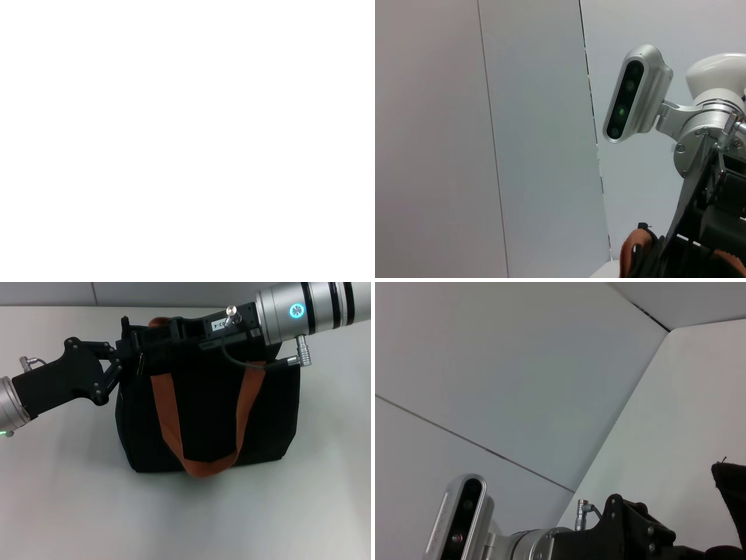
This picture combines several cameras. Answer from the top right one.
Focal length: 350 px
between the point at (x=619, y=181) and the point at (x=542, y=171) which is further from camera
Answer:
point at (x=619, y=181)
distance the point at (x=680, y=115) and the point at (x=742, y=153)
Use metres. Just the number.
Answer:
0.071
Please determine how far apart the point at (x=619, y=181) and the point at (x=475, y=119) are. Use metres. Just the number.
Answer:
0.441
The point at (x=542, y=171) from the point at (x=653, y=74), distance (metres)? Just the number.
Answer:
0.436
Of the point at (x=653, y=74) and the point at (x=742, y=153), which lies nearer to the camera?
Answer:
point at (x=742, y=153)
